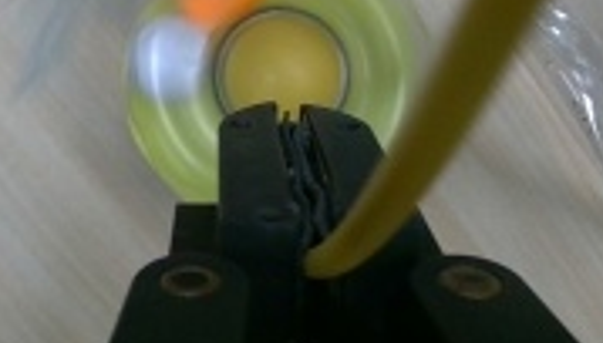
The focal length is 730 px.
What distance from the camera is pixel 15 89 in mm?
241

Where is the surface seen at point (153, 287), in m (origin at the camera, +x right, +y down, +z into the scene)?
(-0.015, 0.012, 0.074)

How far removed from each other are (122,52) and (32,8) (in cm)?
3.4

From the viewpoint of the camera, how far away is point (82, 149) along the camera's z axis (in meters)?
0.248

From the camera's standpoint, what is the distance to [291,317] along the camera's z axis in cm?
8.6

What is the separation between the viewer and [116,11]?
0.242 m

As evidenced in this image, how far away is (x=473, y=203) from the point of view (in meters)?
0.274

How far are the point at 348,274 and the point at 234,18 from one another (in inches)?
4.29

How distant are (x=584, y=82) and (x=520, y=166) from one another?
0.038 metres

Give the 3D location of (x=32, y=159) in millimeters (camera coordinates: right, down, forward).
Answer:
(-94, -4, 246)

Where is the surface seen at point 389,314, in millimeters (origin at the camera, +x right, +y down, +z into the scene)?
(9, 16, 84)

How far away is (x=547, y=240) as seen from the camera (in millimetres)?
282

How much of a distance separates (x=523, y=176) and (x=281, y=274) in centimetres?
20.8

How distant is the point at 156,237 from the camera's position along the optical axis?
0.845ft

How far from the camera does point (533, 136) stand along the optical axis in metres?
0.273

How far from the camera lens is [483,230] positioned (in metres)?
0.277
